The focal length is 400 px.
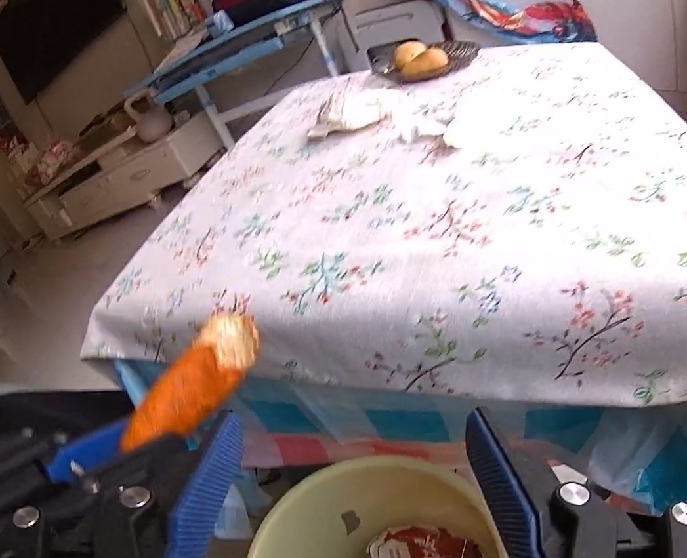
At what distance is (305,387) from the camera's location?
26.1cm

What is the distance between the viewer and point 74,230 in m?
2.191

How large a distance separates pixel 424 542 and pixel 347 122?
1.467 feet

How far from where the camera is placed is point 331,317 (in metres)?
0.204

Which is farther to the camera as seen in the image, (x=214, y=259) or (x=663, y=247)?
(x=214, y=259)

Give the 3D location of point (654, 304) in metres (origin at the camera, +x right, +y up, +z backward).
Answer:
(0.134, -0.008, -0.137)

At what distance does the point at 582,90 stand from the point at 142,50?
204.7cm

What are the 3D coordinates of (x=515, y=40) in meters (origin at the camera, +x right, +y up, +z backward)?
(0.522, 0.755, -1.017)

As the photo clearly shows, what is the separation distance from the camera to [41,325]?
1.610 meters

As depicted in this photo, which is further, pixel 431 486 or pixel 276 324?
pixel 431 486

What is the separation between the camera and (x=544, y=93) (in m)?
0.331

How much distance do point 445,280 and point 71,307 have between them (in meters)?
1.879

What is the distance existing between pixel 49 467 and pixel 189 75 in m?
1.432

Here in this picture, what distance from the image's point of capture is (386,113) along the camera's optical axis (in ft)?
1.268

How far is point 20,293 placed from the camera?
2.194 meters

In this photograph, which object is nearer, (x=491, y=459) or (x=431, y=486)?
(x=491, y=459)

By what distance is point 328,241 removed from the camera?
0.833 ft

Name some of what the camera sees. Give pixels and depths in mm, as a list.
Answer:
- red wrapper (424, 551): 366 mm
